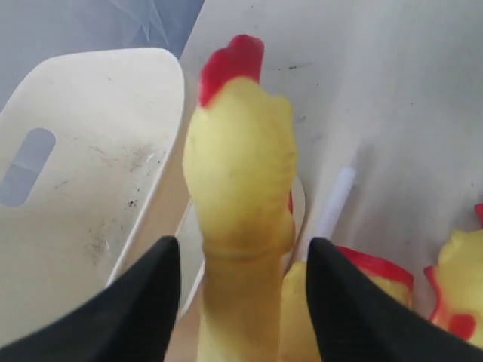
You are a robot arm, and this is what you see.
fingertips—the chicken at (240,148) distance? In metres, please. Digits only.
0.04
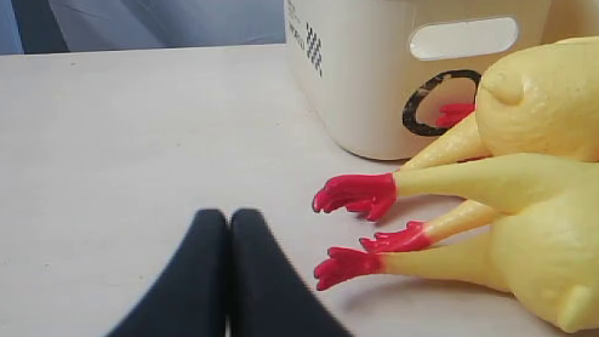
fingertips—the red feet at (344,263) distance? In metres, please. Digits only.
0.24
